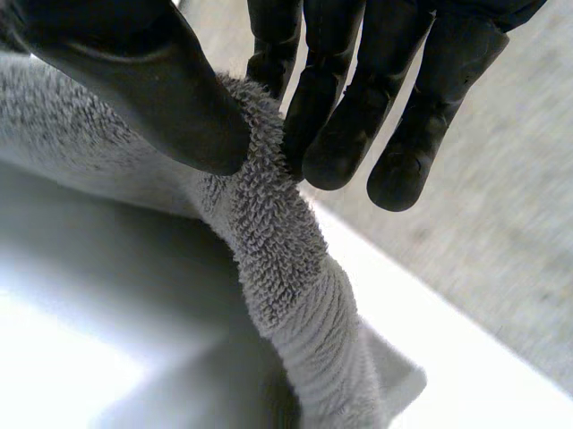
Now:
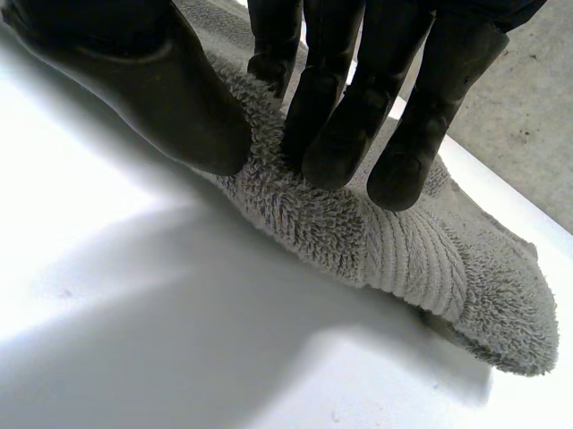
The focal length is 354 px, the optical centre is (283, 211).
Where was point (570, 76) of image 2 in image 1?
[448, 182]
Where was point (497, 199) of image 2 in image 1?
[403, 300]
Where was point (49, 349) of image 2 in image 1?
out of view
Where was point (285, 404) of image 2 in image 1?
out of view
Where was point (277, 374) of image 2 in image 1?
out of view
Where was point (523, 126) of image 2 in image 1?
[419, 224]
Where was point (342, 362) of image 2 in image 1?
out of view
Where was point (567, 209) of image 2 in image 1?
[468, 301]
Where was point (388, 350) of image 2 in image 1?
out of view
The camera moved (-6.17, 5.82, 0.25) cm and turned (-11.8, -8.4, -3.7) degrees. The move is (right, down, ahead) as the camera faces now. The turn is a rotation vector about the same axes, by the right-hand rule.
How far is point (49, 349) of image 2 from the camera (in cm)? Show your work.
Match in image 1: out of view, so can't triangulate
Depth by eye ≈ 9.9 cm
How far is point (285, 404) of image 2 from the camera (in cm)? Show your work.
Match in image 1: out of view, so can't triangulate
Depth by eye ≈ 11.9 cm
